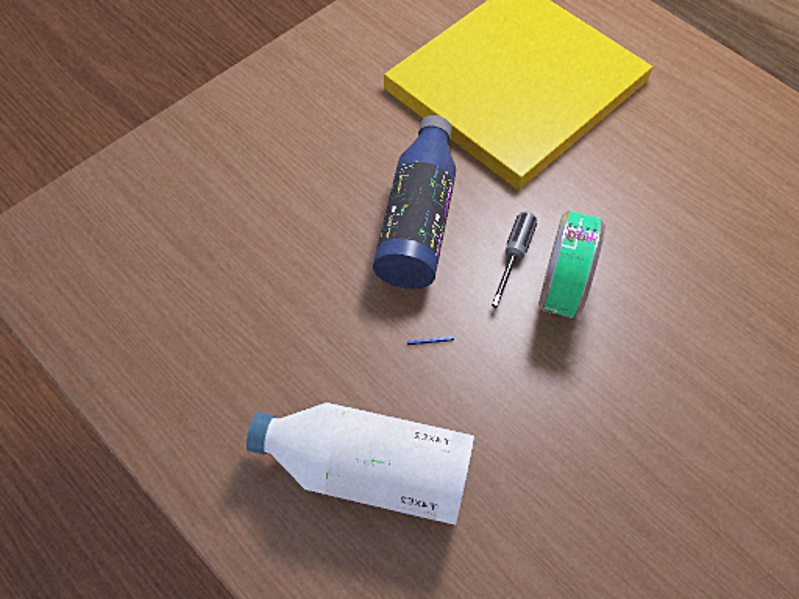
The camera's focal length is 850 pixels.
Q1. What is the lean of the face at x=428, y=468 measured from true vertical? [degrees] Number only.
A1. 75

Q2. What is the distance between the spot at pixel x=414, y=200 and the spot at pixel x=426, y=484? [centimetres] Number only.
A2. 24.9

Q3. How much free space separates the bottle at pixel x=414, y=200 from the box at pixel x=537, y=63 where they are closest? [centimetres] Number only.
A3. 0.8

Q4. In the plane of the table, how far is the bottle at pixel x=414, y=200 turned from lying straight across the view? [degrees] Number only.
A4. 79

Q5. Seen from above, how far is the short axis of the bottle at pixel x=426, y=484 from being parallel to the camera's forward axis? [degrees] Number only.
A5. 13

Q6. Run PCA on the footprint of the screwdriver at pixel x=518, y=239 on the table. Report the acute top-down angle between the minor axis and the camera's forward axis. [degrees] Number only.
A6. 69

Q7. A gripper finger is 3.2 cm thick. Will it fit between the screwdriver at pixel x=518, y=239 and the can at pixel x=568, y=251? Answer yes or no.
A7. no

